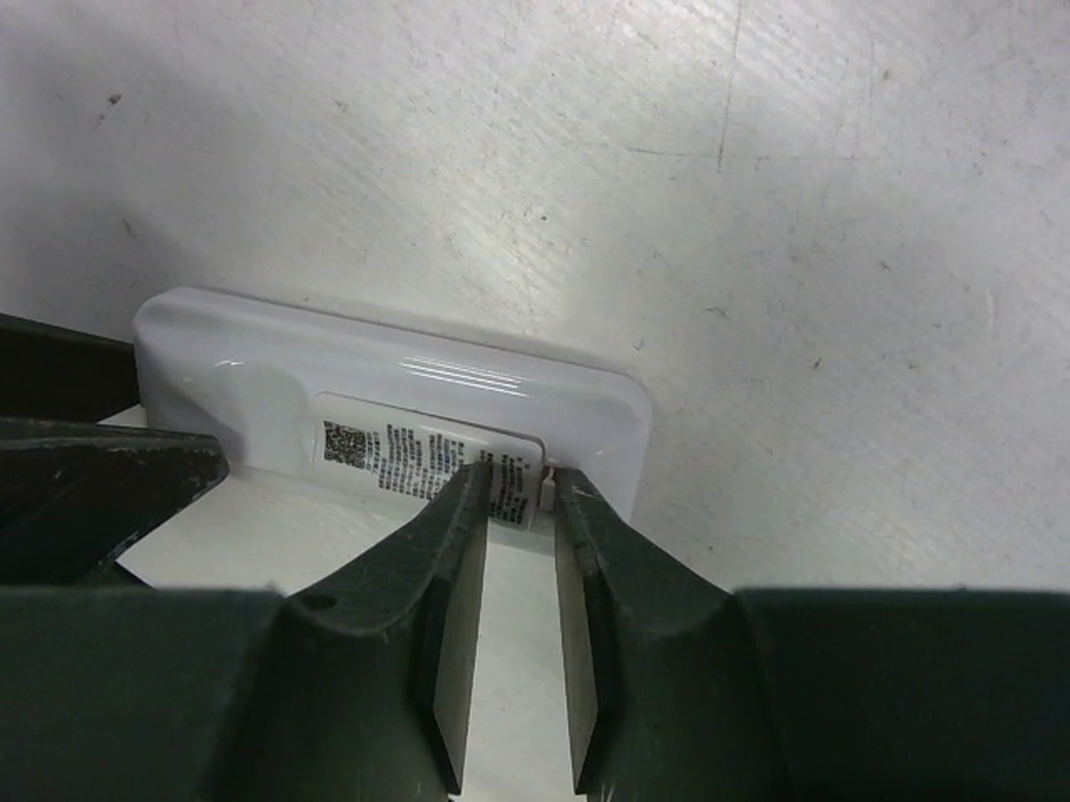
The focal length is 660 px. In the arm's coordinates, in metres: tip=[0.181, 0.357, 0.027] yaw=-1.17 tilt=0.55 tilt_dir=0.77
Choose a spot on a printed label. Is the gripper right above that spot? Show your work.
Printed label: at (420, 456)
Going straight down, the gripper lands at: (518, 480)
Offset right in the image ≈ -0.023 m
Offset up in the image ≈ 0.003 m
Image right, in the arm's axes = (cos(yaw), sin(yaw)) = (cos(-1.17), sin(-1.17)) = (0.390, -0.921)
Image up, in the arm's axes = (-sin(yaw), cos(yaw)) = (0.921, 0.390)
Move = offset right · image right + offset up · image up = -0.023 · (0.390, -0.921) + 0.003 · (0.921, 0.390) = (-0.006, 0.022) m
New position = tip + move = (0.181, 0.357) + (-0.006, 0.022) = (0.175, 0.379) m
Distance to move = √((-0.006)² + 0.022²) = 0.023 m
Lined up (within 0.02 m)? 0.023 ≥ 0.02, so no
